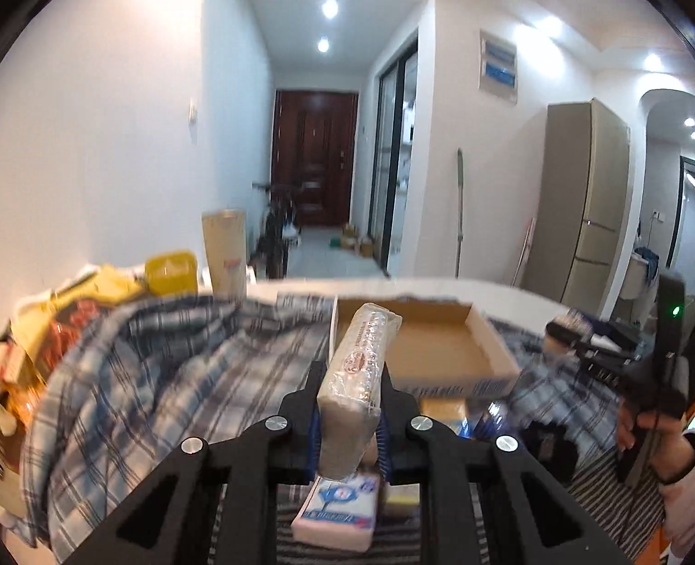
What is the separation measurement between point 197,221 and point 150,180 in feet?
1.726

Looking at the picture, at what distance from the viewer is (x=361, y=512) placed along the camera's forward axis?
136 millimetres

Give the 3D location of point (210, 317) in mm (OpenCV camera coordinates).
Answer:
(-189, 47, 352)

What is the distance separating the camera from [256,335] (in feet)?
1.279

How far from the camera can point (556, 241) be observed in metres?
1.482

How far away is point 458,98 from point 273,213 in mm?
1771

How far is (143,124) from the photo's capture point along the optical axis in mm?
638

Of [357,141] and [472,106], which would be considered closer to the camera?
[472,106]

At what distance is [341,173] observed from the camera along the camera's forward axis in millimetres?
3933

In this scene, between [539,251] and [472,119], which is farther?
[539,251]

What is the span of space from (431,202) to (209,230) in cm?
139.8

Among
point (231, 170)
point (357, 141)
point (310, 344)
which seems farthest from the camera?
point (357, 141)

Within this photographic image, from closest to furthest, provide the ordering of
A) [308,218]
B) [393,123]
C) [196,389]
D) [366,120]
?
1. [196,389]
2. [393,123]
3. [366,120]
4. [308,218]

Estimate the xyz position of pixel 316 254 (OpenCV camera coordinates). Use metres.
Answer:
(-0.350, -0.316, 3.157)

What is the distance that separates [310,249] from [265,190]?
1.419 m

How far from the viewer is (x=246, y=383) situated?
30.6cm

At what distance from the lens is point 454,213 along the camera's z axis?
5.228 feet

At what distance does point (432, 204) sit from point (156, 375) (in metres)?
1.589

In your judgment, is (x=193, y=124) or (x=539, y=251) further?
(x=539, y=251)

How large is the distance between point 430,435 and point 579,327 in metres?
0.275

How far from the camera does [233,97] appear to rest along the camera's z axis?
153.7 centimetres

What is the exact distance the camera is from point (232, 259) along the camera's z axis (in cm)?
45.2

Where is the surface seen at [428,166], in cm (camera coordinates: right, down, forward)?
(46.4, -67.2, 147.0)
